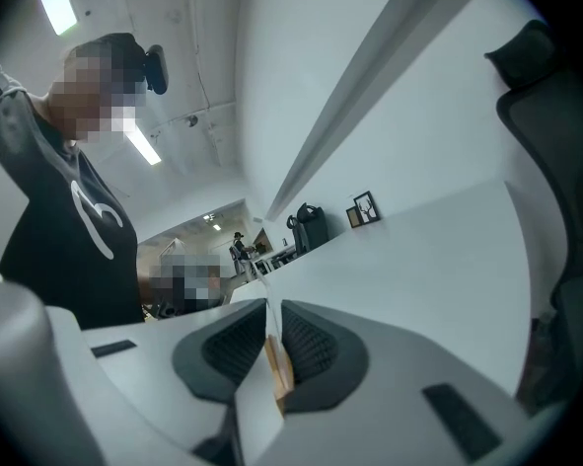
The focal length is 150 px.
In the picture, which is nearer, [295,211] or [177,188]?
[295,211]

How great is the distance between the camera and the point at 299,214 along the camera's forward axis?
4.949 feet

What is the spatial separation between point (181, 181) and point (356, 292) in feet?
12.296

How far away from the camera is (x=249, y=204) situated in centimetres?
310.7

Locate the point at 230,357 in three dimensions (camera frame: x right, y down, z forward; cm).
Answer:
(-3.3, 6.9, 6.4)

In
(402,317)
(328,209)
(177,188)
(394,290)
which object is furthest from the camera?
(177,188)

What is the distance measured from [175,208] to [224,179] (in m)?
1.265

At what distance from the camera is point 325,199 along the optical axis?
1320mm

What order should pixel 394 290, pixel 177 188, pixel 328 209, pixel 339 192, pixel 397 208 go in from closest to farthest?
pixel 394 290 → pixel 397 208 → pixel 339 192 → pixel 328 209 → pixel 177 188

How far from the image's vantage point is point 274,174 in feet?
5.388

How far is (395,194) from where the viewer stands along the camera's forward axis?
724 millimetres

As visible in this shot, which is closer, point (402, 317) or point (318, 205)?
point (402, 317)

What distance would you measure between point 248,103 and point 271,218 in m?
2.007

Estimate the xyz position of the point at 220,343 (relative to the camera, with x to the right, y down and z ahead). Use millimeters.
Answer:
(-35, 56, 61)

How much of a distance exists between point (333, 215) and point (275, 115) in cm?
101.9

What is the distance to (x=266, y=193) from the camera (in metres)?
2.184

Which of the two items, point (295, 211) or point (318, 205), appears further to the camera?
point (295, 211)

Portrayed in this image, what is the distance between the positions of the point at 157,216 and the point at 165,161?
120.2cm

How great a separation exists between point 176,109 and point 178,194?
72.26 inches

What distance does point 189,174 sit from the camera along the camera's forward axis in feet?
9.122

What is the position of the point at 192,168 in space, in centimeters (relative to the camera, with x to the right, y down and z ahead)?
(-215.2, -142.6, 272.5)

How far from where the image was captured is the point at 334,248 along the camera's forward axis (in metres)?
0.789

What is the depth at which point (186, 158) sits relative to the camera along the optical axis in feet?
7.773
